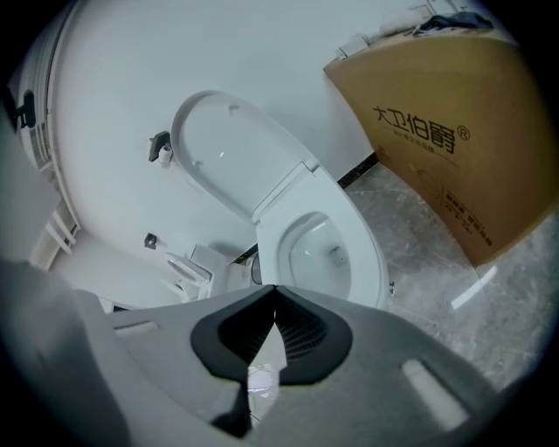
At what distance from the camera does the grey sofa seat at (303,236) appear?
This image doesn't seem to have a grey sofa seat in it.
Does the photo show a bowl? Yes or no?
yes
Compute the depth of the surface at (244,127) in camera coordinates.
40.0 cm
